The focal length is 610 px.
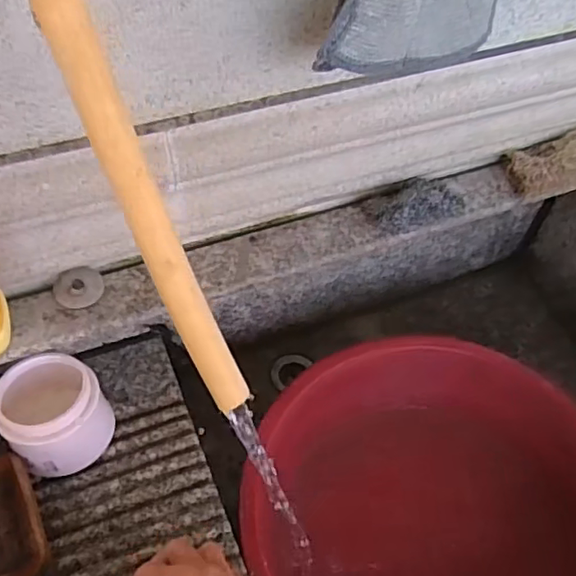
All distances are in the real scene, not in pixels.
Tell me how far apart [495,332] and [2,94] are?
0.65 metres

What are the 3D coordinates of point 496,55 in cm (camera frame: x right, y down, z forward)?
(18.9, -21.0, 58.2)

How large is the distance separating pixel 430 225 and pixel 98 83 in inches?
17.42

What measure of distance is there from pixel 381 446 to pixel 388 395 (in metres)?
0.06

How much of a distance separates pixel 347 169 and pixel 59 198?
0.28 m

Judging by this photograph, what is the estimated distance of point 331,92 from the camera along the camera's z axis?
21.38 inches

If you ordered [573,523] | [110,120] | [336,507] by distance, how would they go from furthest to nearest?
1. [336,507]
2. [573,523]
3. [110,120]

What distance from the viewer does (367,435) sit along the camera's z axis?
2.180 ft

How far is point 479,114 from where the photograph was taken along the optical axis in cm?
62.7

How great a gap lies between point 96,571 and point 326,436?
0.27 metres

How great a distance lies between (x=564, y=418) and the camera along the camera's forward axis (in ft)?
2.06

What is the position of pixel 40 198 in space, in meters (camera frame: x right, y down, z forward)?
(-0.200, -0.071, 0.492)

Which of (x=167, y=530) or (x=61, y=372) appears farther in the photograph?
(x=61, y=372)

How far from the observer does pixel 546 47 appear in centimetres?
60.2

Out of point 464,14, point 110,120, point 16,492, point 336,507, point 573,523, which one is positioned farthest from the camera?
point 336,507

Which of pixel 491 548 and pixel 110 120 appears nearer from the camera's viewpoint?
pixel 110 120

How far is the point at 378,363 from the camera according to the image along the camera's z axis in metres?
0.67

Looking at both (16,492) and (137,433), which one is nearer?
(16,492)

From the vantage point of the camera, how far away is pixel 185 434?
59.4 centimetres

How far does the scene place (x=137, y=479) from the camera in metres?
0.56

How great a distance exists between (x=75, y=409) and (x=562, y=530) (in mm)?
484

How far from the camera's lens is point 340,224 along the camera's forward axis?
0.65 m

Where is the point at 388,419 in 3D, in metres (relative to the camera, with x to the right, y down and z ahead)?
(0.112, 0.148, 0.667)
